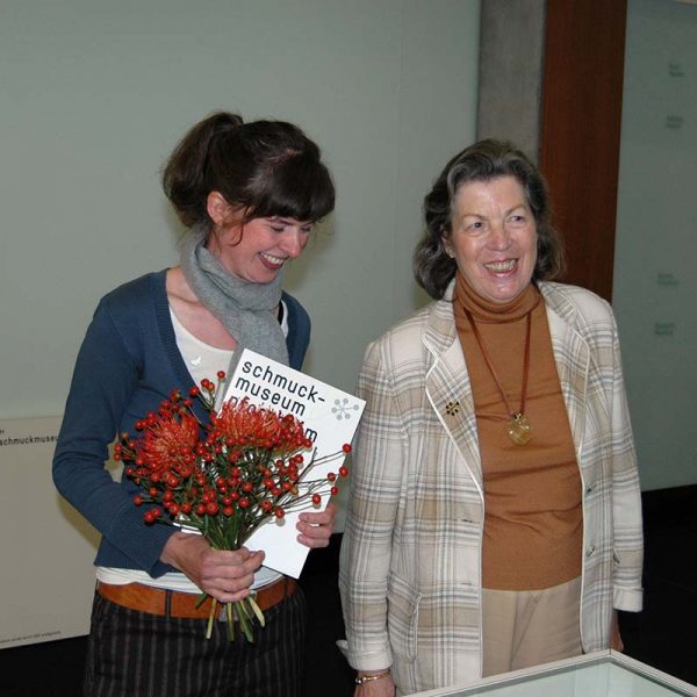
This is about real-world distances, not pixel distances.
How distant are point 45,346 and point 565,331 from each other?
8.70 feet

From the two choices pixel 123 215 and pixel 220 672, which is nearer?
pixel 220 672

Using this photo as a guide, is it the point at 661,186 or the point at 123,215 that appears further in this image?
the point at 661,186

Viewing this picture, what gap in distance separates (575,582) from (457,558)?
27 centimetres

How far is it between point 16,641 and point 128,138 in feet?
7.02

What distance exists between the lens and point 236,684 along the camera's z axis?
6.08ft

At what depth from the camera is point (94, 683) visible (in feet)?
5.96

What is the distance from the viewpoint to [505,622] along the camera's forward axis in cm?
199

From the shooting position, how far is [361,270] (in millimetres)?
4934

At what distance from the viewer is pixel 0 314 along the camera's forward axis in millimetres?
4055

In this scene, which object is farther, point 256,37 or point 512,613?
point 256,37

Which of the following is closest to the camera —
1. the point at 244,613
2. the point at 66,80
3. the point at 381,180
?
the point at 244,613

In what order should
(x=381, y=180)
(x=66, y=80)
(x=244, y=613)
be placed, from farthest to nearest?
(x=381, y=180) → (x=66, y=80) → (x=244, y=613)

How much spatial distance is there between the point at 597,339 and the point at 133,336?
100cm

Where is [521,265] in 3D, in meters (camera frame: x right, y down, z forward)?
(0.36, -0.17, 2.08)

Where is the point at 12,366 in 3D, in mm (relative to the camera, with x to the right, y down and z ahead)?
(-1380, 74, 4105)

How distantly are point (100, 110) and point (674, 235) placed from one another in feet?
11.2

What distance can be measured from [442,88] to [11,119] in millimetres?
2153

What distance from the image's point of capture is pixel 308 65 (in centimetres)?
464

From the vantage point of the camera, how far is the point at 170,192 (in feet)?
6.44

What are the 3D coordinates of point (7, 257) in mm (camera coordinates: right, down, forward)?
(-1377, -368, 4039)

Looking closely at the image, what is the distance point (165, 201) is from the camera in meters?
4.36

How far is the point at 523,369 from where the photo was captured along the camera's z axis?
2.10m
